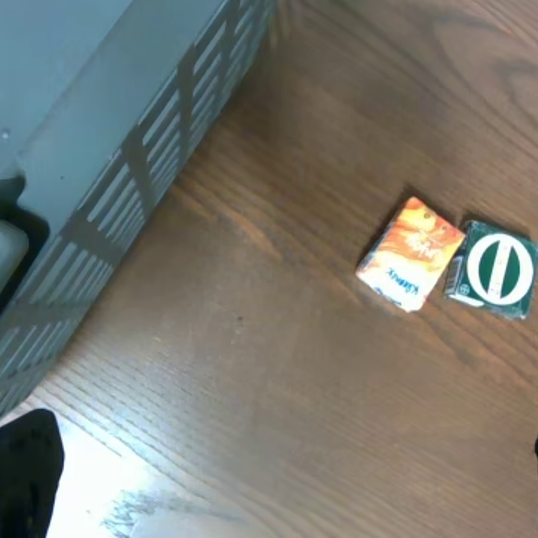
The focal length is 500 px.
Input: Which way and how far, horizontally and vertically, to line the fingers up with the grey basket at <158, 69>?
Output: left: 50 millimeters, then up: 57 millimeters
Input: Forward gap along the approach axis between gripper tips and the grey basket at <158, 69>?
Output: 124 millimeters
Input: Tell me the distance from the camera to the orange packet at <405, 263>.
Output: 369 millimeters
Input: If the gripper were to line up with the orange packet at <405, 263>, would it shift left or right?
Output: right
